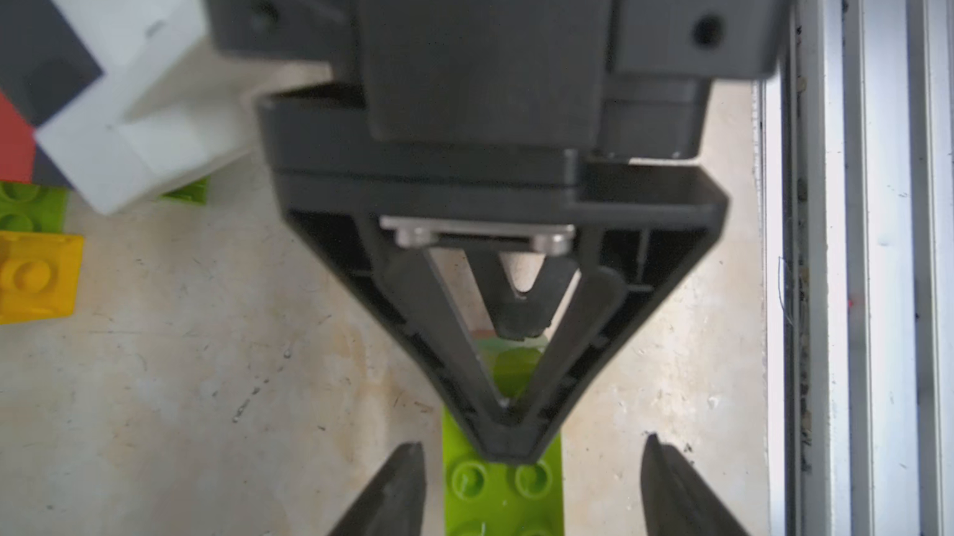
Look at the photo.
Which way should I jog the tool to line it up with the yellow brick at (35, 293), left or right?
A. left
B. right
A
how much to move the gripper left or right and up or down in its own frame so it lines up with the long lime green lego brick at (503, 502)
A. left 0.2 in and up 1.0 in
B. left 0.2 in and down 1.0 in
B
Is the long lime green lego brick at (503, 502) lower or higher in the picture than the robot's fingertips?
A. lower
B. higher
A
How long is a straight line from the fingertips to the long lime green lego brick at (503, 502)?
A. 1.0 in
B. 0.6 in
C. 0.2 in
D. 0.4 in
A
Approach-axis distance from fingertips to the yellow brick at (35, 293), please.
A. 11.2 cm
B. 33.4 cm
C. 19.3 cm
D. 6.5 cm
D
